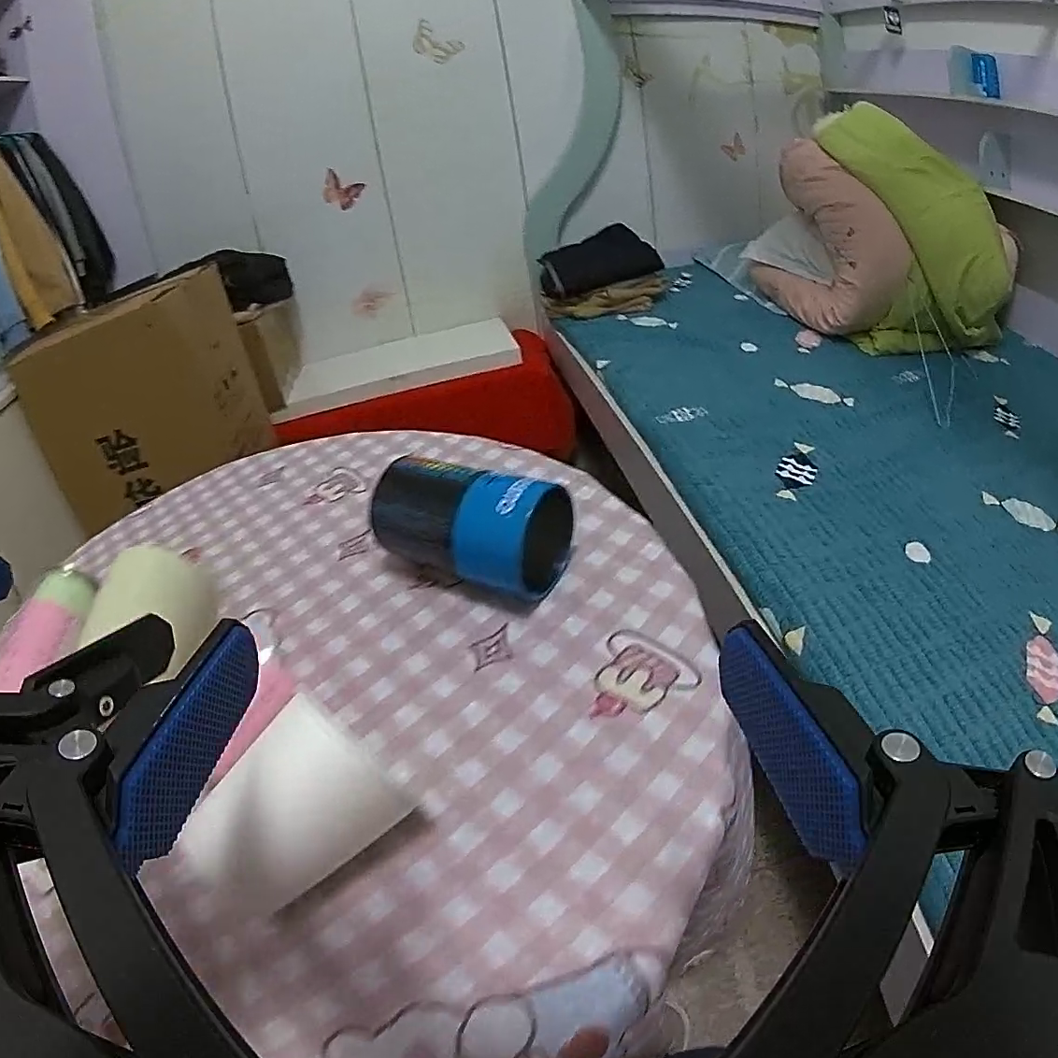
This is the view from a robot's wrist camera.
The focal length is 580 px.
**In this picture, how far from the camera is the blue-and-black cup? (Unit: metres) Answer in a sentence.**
The distance from the camera to the blue-and-black cup is 0.305 meters.

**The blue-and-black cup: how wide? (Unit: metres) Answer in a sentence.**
The physical width of the blue-and-black cup comes out to 0.066 meters.

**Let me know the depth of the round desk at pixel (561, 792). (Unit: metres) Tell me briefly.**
The round desk is at a depth of 0.221 meters.

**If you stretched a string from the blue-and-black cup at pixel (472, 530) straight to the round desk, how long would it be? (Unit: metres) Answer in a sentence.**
A straight line from the blue-and-black cup to the round desk would be 0.142 meters long.

